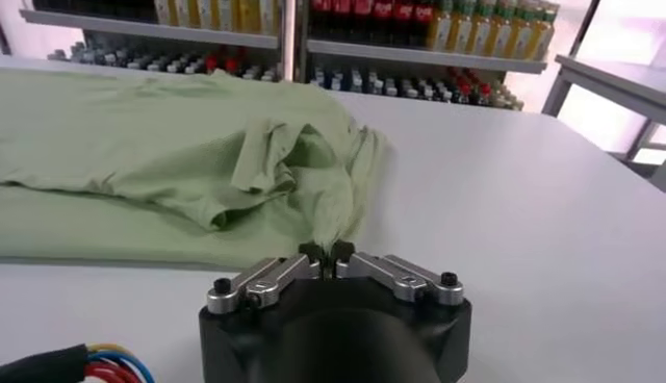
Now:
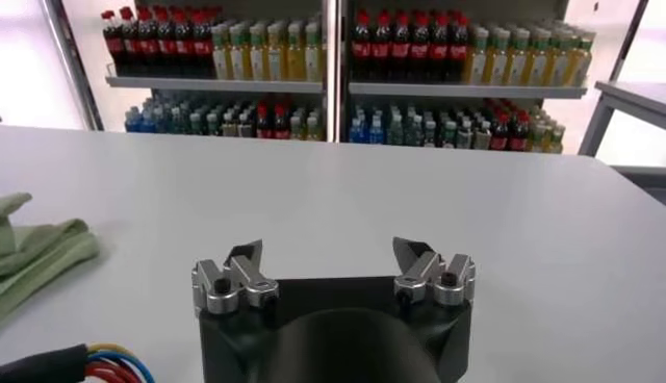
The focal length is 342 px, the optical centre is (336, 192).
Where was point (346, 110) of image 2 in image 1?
[304, 71]
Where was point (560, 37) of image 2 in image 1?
[525, 8]
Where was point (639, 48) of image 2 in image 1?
[596, 32]
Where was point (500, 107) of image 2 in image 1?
[462, 78]
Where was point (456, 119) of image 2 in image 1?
[418, 87]
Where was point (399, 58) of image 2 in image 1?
[361, 16]
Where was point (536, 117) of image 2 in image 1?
[497, 91]
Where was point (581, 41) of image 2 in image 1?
[545, 12]
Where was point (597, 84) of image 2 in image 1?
[557, 57]
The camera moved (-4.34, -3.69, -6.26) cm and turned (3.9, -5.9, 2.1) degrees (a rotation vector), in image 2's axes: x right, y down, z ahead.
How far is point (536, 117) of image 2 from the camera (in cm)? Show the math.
Same point in image 1: (497, 91)
Lens distortion: small
Corrected for the turn = (497, 91) rotated by (-3.9, 5.9, -2.1) degrees = (535, 104)
Parallax in y = 104 - 117 = -13 px
Pixels from centre = 104 - 192 = -88 px
Depth = (focal length × move down - pixels from centre × move ahead) / parallax = (342 × (-3.69) - (-88) × (-6.26)) / (-13) = (-1261.98 - 550.88) / (-13) = -1812.86 / (-13) = 139.5 cm
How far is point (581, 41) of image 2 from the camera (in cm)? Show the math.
Same point in image 1: (545, 12)
Lens distortion: small
Corrected for the turn = (545, 12) rotated by (-3.9, 5.9, -2.1) degrees = (581, 21)
Parallax in y = 21 - 41 = -20 px
Pixels from centre = 21 - 192 = -171 px
Depth = (focal length × move down - pixels from centre × move ahead) / parallax = (342 × (-3.69) - (-171) × (-6.26)) / (-20) = (-1261.98 - 1070.46) / (-20) = -2332.44 / (-20) = 116.6 cm
